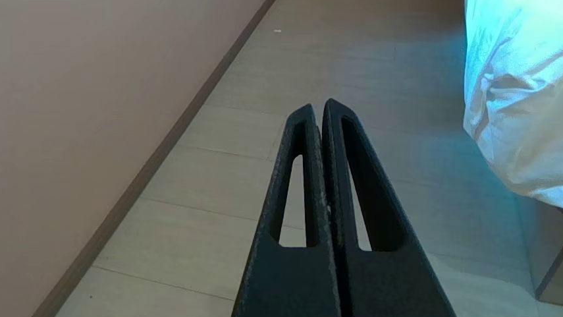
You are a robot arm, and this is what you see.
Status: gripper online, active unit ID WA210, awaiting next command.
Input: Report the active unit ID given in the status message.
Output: WA210
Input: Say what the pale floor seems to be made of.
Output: It seems to be made of wood or wood-look planks.
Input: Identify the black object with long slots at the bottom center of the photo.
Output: It is the robot's or hand-held gripper, with its two fingers close together.
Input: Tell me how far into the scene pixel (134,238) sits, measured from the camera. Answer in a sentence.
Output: Measured from the camera, pixel (134,238) is 95.7 centimeters away.
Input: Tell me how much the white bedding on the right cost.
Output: Can't tell from the photo.
